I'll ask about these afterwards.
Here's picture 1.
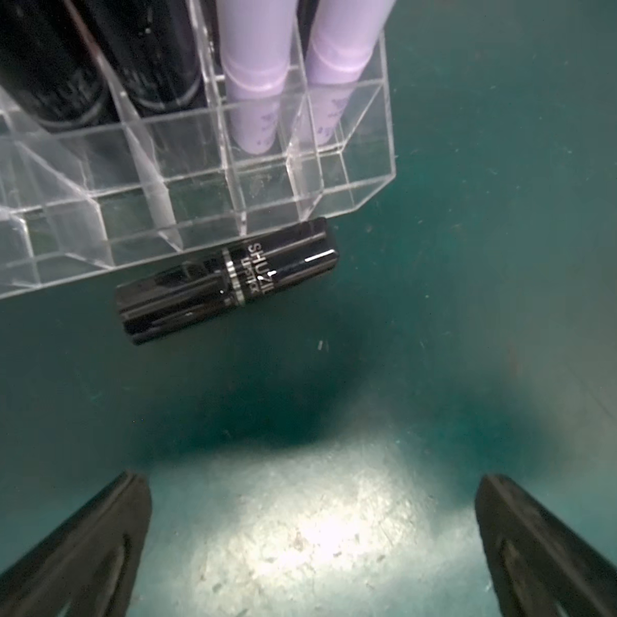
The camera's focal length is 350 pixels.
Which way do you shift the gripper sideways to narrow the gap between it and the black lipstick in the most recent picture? Left.
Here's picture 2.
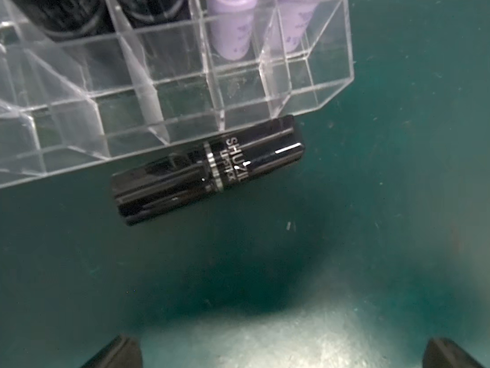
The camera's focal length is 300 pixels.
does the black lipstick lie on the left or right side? Left.
